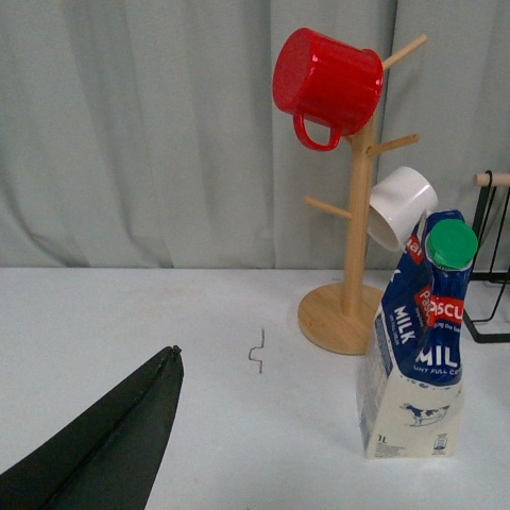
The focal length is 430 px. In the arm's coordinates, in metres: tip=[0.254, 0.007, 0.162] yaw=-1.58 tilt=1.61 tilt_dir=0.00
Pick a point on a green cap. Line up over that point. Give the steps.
Green cap: at (452, 239)
Where the gripper would land: below the picture
Error right in the picture ≈ 0.079 m
Error up in the picture ≈ 0.154 m
Picture right, in the arm's axes = (cos(yaw), sin(yaw)) = (cos(-1.58), sin(-1.58)) = (-0.009, -1.000)
Picture up, in the arm's axes = (-sin(yaw), cos(yaw)) = (1.000, -0.009)
Move = error right × picture right + error up × picture up = 0.079 × (-0.009, -1.000) + 0.154 × (1.000, -0.009) = (0.153, -0.080) m
Goal = tip + move = (0.254, 0.007) + (0.153, -0.080) = (0.407, -0.073) m
Distance to move = √(0.153² + (-0.080)²) = 0.173 m
Lined up before the move (within 0.02 m)? 0.173 ≥ 0.02, so no
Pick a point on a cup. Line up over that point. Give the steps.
Cup: at (326, 84)
Where the gripper would land: below the picture
Error right in the picture ≈ 0.003 m
Error up in the picture ≈ 0.263 m
Picture right, in the arm's axes = (cos(yaw), sin(yaw)) = (cos(-1.58), sin(-1.58)) = (-0.009, -1.000)
Picture up, in the arm's axes = (-sin(yaw), cos(yaw)) = (1.000, -0.009)
Move = error right × picture right + error up × picture up = 0.003 × (-0.009, -1.000) + 0.263 × (1.000, -0.009) = (0.263, -0.005) m
Goal = tip + move = (0.254, 0.007) + (0.263, -0.005) = (0.517, 0.002) m
Distance to move = √(0.263² + (-0.005)²) = 0.263 m
Lined up before the move (within 0.02 m)? 0.263 ≥ 0.02, so no
